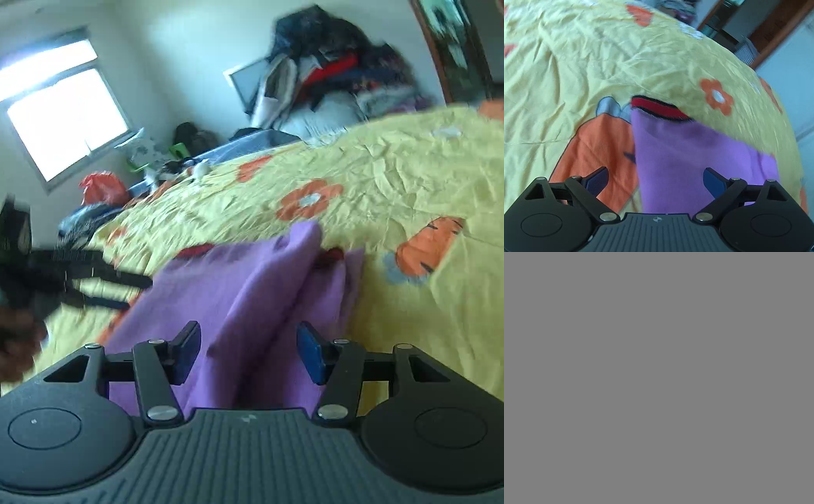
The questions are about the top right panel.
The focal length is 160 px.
camera-to-yellow bedspread at x=549, y=83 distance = 6.7in.
Distance (the yellow bedspread at x=549, y=83, the small purple garment at x=687, y=159) = 8.0in.
farther from camera (the spot at pixel x=787, y=85 vs the small purple garment at x=687, y=159) = The spot at pixel x=787, y=85.
line length the spot at pixel x=700, y=203 to the spot at pixel x=620, y=26 = 14.5in.
